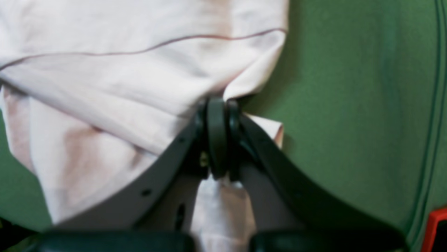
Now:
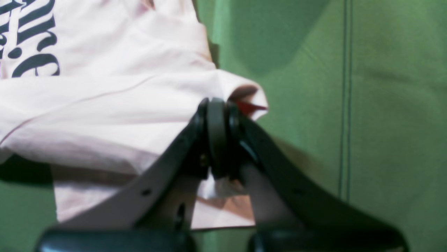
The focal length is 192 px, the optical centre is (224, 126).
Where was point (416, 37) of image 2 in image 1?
out of view
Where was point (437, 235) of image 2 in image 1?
out of view
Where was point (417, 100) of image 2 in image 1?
out of view
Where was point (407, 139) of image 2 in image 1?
out of view
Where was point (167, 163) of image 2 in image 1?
on the gripper
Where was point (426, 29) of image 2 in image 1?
out of view
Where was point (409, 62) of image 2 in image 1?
out of view
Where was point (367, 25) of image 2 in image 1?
out of view
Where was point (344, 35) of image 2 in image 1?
out of view
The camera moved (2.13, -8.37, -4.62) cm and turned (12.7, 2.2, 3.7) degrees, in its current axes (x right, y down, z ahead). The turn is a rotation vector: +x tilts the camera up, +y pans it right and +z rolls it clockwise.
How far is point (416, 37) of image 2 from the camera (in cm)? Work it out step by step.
In image 1: out of view, so can't triangulate
Estimated depth ~ 19.3 cm
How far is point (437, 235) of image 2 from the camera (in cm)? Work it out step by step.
In image 1: out of view, so can't triangulate
Estimated depth ~ 16.2 cm
